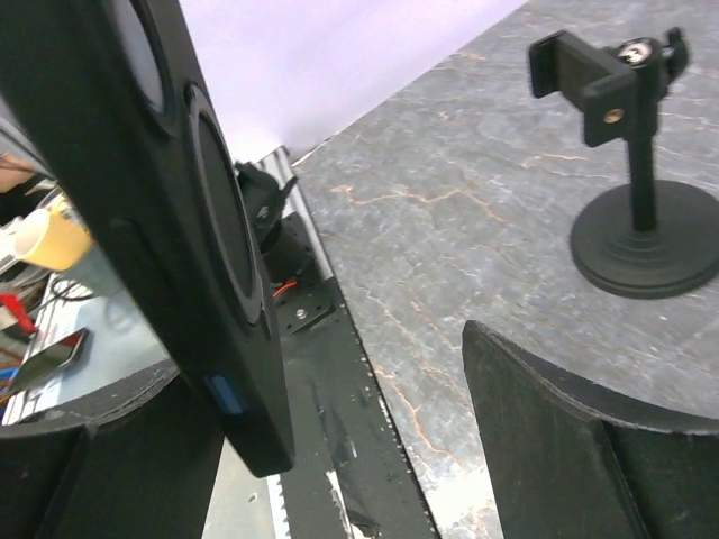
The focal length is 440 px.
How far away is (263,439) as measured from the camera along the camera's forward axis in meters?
0.099

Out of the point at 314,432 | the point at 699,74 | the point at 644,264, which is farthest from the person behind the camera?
the point at 699,74

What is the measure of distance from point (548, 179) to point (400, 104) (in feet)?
0.988

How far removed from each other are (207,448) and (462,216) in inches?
15.86

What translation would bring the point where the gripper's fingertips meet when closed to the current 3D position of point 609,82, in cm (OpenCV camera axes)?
(12.5, -11.3, 6.3)

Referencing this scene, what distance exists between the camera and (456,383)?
36.7 centimetres

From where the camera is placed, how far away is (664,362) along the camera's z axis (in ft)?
0.989

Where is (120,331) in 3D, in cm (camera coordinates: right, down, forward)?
(-36.7, 9.5, 67.6)

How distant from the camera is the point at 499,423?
4.37 inches

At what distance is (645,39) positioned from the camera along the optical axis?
23.8 centimetres

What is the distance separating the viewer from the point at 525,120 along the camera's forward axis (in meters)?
0.511

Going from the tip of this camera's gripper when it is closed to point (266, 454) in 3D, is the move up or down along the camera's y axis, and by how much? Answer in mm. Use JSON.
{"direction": "down", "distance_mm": 23}

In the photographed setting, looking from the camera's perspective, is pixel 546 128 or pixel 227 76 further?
pixel 227 76

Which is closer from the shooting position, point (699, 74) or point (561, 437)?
point (561, 437)

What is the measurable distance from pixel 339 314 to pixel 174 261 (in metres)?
0.410

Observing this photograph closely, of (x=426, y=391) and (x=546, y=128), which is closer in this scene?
(x=426, y=391)

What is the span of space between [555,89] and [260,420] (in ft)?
0.899

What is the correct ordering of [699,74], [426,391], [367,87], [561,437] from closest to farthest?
[561,437] → [426,391] → [699,74] → [367,87]

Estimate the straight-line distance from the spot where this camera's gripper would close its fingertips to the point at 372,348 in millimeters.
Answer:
286

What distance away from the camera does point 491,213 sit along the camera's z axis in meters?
0.455

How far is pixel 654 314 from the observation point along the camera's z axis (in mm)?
322

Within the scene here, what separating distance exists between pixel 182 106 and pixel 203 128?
18 millimetres

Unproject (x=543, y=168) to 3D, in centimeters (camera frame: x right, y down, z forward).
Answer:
(19.4, -10.6, 45.6)

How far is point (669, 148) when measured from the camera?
0.397m

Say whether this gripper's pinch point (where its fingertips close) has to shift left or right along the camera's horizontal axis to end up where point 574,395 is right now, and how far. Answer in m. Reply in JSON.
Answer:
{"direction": "right", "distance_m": 0.044}

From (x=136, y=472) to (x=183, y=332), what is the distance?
2.8 cm

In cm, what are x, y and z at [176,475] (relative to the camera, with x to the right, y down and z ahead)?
(-4.0, 4.5, 9.5)
